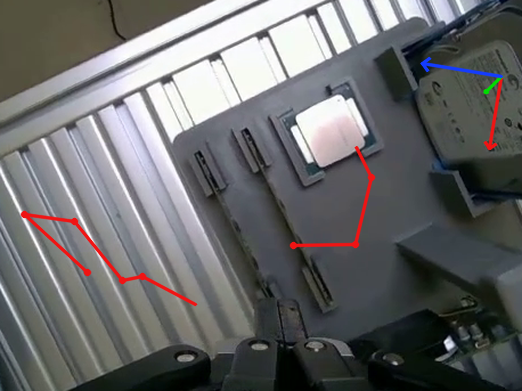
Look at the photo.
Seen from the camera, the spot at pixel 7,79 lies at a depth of 112.7 centimeters.
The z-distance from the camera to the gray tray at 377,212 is 33.5 centimeters.
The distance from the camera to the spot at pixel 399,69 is 29.7 centimeters.
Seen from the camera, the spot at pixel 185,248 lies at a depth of 34.1 centimeters.
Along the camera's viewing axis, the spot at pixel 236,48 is 33.1 centimeters out.
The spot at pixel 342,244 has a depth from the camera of 33.5 centimeters.
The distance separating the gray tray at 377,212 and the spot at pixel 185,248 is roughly 14.6 centimeters.
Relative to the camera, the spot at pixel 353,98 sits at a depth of 32.0 centimeters.
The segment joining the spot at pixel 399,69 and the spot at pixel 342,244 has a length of 12.9 centimeters.
